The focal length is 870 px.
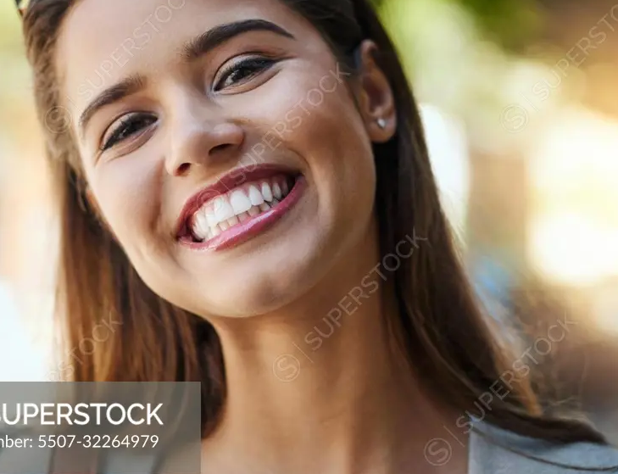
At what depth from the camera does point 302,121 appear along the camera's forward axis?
4.90 feet

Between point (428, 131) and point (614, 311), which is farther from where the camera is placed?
point (614, 311)

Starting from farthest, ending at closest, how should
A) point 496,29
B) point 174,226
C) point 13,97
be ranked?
point 13,97
point 496,29
point 174,226

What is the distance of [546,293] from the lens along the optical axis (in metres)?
4.21

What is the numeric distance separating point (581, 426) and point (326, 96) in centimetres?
88

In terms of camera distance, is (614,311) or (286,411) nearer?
(286,411)

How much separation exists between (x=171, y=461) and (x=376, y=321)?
1.57 feet

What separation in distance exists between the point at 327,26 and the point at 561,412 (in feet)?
3.46

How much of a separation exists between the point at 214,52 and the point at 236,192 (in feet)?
0.81

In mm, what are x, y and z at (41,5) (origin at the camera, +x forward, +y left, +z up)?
(1680, 510, 443)

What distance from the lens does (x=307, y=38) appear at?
63.7 inches

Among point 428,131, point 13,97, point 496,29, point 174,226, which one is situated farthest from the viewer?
point 13,97

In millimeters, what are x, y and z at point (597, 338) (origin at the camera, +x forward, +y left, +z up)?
(6271, -2088, -738)

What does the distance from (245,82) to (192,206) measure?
234 mm

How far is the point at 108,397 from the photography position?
1.85 metres

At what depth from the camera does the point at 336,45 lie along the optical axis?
171 cm

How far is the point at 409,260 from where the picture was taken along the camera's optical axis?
1.85 metres

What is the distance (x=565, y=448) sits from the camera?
5.70 ft

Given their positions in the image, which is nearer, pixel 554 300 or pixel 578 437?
pixel 578 437

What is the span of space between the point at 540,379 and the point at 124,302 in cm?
110

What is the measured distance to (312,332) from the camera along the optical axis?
1.65 m

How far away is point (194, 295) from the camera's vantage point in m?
1.55

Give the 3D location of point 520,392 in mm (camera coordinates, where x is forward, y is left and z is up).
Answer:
(1937, -471, -345)
